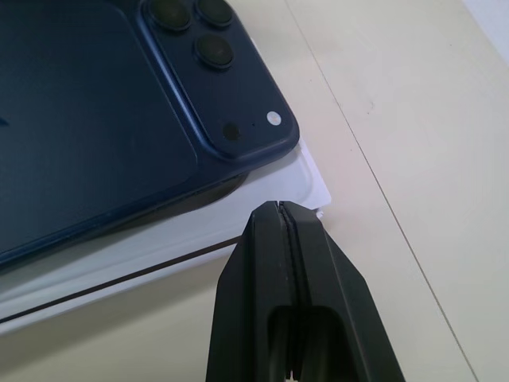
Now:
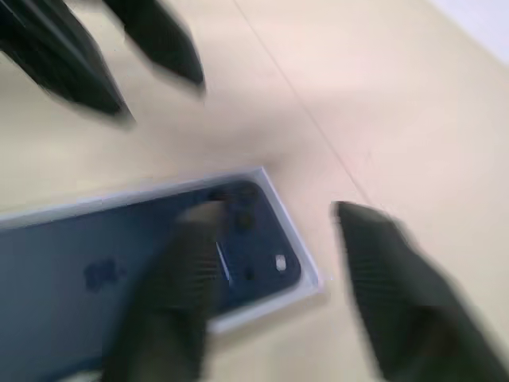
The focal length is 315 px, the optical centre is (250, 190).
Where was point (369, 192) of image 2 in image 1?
[372, 150]
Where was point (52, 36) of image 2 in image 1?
out of view
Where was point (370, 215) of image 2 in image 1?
on the gripper
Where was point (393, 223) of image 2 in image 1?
on the gripper
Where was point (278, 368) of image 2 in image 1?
out of view
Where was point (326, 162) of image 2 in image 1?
[324, 101]
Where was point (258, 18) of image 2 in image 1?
out of view
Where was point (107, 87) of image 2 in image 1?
out of view
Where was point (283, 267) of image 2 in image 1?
moved
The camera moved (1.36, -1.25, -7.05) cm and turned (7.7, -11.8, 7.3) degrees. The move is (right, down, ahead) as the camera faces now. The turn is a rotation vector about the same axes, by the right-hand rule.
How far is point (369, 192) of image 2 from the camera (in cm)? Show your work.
Same point in image 1: (372, 150)
Lens distortion: small
Corrected for the turn = (372, 150) rotated by (-7.7, 11.8, -7.3) degrees = (448, 170)
Parallax in x = 448 − 369 = 79 px
Pixels from centre = 448 − 250 = 198 px
Depth = (focal length × move right − pixels from centre × move ahead) ÷ parallax = (315 × 1.36 − 198 × (-7.05)) ÷ 79 = (428.4 − (-1395.9)) ÷ 79 = 1824.3 ÷ 79 = 23.1 cm
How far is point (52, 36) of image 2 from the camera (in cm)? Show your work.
Same point in image 1: out of view, so can't triangulate
Estimated depth ≈ 9.5 cm
